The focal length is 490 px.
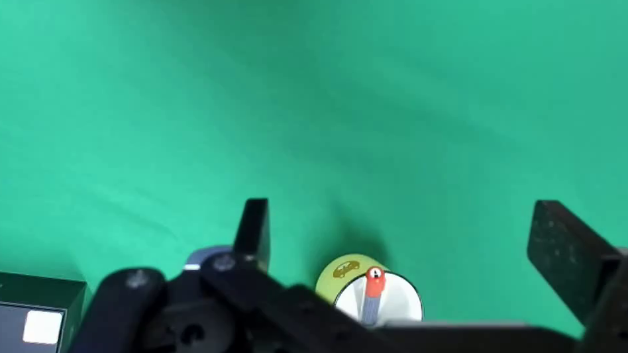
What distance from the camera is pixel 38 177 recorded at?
18.31 inches

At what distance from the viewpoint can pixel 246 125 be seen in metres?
0.503

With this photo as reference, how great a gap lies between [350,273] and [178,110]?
0.236m

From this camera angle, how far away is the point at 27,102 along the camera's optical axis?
1.495 ft

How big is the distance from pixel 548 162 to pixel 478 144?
0.097 meters

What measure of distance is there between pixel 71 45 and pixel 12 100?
0.247 ft

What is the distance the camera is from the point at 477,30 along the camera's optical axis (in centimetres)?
55.0

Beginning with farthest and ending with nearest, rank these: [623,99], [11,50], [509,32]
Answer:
[623,99], [509,32], [11,50]

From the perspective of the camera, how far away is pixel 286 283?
531 millimetres

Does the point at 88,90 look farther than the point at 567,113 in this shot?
No

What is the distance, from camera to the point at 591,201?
610mm

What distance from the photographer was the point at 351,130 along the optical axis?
52.8 cm

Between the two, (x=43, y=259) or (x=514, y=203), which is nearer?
(x=43, y=259)

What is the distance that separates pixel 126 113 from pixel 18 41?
11.4 centimetres

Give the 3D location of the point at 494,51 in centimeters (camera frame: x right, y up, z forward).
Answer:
(20.8, 14.5, 55.7)

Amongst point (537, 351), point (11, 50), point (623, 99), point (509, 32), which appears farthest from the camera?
point (623, 99)

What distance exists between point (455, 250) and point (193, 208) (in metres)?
0.304

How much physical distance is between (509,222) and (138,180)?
1.394 ft

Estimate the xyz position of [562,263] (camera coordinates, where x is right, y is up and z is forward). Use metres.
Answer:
(0.071, -0.025, 0.141)

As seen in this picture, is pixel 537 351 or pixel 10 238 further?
pixel 10 238

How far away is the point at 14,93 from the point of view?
1.484 ft

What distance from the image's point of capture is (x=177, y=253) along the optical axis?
1.647 ft

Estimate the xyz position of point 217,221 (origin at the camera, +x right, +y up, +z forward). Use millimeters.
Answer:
(-100, -47, 507)
